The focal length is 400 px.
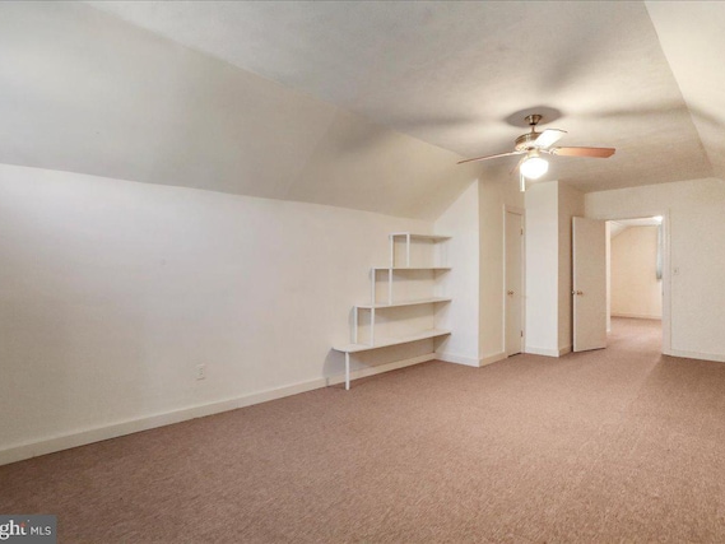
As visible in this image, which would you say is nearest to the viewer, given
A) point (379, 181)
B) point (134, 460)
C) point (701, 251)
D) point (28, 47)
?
point (28, 47)

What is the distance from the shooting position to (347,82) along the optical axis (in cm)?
270

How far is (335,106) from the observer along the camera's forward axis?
3.11 m

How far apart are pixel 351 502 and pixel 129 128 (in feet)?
8.96

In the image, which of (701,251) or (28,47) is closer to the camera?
(28,47)

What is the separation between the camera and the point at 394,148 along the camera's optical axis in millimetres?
3868

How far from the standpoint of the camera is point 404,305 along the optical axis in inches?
191

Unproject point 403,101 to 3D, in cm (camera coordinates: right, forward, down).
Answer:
(31, 298, -129)

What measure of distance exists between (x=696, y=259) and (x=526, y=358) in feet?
8.88

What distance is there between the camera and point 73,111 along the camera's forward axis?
8.26ft

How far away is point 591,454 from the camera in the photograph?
8.57 ft

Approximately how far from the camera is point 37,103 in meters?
2.41

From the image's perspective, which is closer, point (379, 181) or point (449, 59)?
point (449, 59)

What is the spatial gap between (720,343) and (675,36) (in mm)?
5016

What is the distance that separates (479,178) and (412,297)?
1769 mm

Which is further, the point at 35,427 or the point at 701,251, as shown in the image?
the point at 701,251

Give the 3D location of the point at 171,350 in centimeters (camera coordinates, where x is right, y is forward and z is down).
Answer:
(-154, 327, 64)

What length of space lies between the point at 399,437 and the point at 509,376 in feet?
7.12

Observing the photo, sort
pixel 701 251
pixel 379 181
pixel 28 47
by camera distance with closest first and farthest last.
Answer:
pixel 28 47 < pixel 379 181 < pixel 701 251

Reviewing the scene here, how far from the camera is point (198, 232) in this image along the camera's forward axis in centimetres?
342

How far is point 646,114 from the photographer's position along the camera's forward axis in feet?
10.3

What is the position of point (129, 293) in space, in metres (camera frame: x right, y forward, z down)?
(-1.77, 3.09, 0.16)

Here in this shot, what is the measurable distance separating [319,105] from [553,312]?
4405 mm
